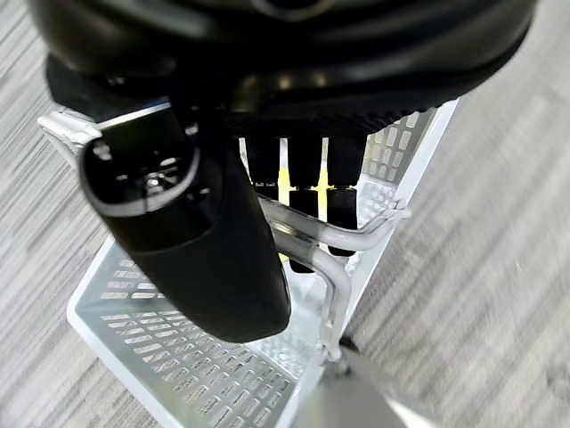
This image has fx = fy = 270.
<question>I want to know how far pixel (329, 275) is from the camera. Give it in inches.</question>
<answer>4.6 inches.</answer>
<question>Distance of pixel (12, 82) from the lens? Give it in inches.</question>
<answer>33.4 inches.</answer>
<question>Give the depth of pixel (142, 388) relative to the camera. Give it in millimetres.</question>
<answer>250 millimetres.</answer>
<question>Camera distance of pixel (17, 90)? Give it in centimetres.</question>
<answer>83.8 centimetres.</answer>
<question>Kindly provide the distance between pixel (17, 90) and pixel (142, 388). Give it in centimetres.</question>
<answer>108.7 centimetres.</answer>
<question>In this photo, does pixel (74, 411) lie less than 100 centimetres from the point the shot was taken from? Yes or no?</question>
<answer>Yes.</answer>
